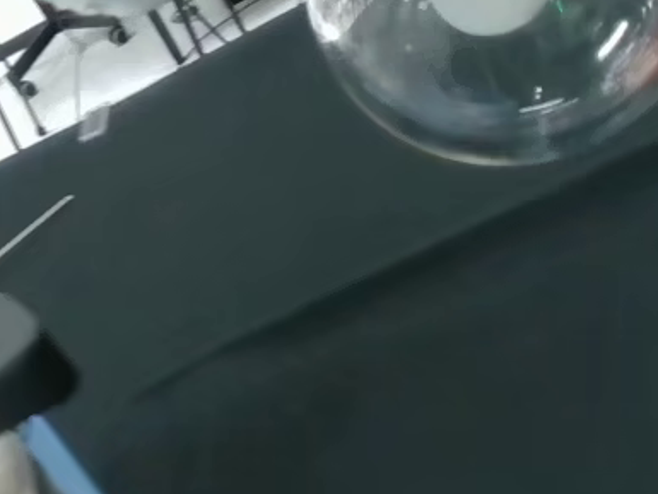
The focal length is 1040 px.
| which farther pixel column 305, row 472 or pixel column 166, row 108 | pixel column 166, row 108 |
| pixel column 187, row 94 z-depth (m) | 0.674 |
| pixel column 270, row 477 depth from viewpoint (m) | 0.356 |
